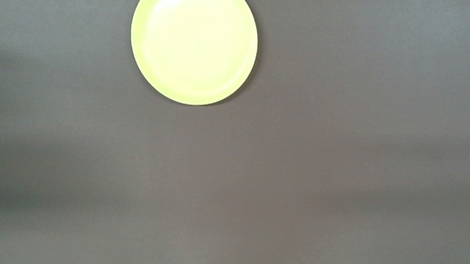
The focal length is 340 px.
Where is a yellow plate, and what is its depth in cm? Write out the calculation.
Pixel: (194, 40)
Opposite edges: (131, 38), (256, 38)
Apparent size = 256 - 131 = 125 px
Actual size: about 18.4 cm
Depth = focal length * actual size / apparent size = 340 * 18.4 / 125 = 50.0 cm
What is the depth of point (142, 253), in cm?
62.6
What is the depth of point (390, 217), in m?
0.598
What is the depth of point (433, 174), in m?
0.574
